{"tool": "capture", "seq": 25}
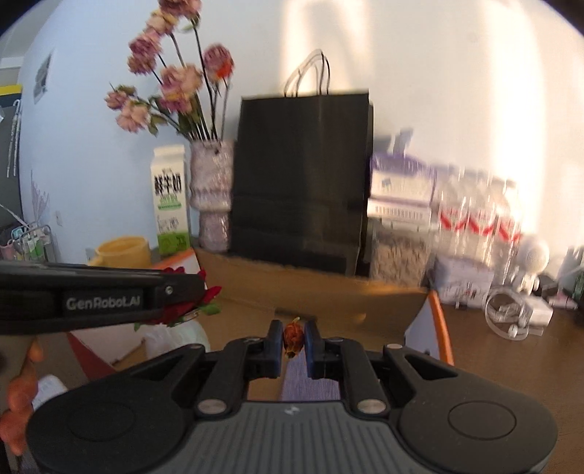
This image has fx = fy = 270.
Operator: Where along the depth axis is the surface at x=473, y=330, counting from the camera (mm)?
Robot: 324 millimeters
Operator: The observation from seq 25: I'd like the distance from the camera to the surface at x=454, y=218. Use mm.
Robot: 433 millimeters
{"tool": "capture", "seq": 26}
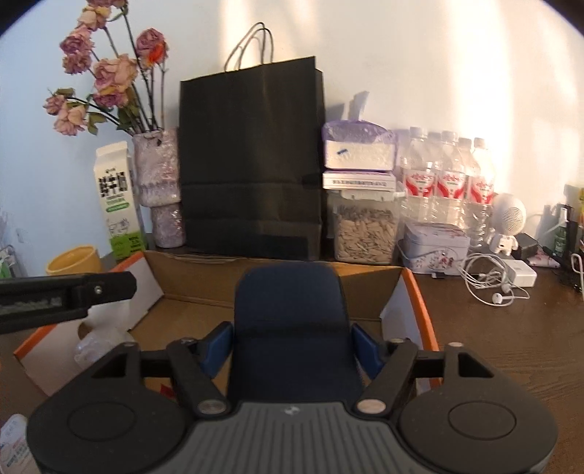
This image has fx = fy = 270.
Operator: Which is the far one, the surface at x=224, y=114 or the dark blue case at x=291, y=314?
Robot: the surface at x=224, y=114
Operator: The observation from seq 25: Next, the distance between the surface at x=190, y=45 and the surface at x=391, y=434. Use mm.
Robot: 860 millimeters
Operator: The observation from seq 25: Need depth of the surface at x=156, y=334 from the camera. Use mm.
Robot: 219 millimeters
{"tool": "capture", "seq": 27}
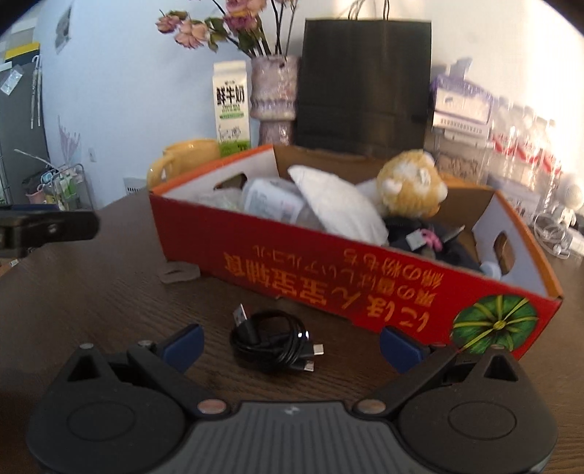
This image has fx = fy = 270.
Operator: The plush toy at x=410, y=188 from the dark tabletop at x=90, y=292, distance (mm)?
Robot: 304 millimeters
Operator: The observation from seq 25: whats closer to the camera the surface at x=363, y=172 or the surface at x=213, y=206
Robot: the surface at x=363, y=172
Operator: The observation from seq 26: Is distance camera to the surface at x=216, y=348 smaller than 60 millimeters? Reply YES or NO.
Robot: NO
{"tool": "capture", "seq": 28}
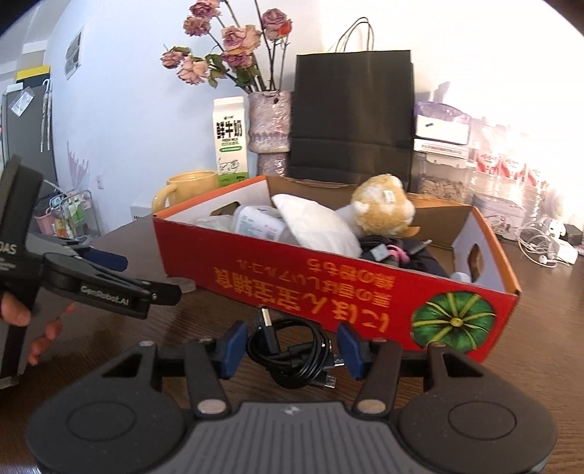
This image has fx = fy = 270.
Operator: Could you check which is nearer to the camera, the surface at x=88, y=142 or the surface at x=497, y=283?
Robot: the surface at x=497, y=283
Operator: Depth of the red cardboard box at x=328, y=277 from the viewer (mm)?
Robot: 184 millimeters
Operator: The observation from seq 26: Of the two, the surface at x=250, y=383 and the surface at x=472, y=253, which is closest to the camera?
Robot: the surface at x=250, y=383
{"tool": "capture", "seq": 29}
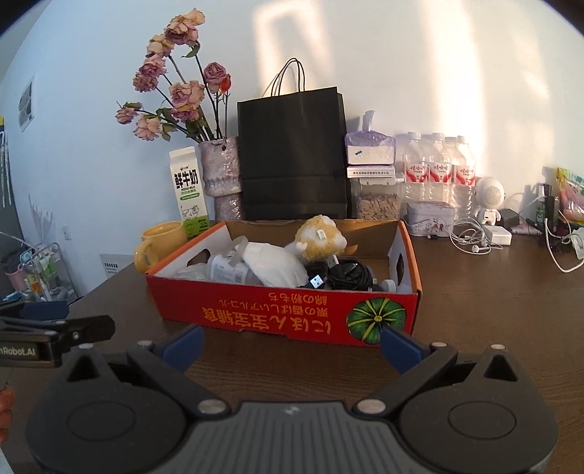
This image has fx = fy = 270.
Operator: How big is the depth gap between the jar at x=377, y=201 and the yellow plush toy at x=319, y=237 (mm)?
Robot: 237 millimeters
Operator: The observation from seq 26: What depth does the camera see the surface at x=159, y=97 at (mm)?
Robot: 401 millimeters
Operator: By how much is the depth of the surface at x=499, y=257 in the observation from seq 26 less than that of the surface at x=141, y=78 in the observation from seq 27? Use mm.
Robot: 334 millimeters
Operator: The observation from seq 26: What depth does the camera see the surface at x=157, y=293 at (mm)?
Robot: 338 millimeters
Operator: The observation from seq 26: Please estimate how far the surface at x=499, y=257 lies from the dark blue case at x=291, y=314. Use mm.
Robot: 491 millimeters
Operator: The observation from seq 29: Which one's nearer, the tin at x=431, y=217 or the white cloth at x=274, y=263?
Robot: the white cloth
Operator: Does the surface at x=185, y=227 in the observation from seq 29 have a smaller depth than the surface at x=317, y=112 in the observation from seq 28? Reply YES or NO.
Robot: NO
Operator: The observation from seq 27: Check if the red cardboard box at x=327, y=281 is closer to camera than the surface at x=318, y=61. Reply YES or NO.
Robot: YES
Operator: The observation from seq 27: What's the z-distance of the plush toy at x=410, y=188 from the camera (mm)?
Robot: 194 millimeters
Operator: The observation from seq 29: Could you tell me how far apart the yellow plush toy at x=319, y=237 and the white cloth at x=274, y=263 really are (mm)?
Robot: 71 millimeters
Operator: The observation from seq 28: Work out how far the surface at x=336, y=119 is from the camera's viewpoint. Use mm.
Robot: 490 millimeters
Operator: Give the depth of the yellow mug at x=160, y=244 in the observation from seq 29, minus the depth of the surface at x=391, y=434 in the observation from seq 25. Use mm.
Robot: 436 millimeters
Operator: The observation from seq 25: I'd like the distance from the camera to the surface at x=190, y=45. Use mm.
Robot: 533 millimeters
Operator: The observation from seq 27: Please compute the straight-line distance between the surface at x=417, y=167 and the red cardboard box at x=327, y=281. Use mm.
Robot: 120 millimeters
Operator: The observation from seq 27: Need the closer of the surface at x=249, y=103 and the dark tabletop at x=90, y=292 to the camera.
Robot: the dark tabletop at x=90, y=292
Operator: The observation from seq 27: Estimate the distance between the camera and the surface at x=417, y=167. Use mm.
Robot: 193 millimeters
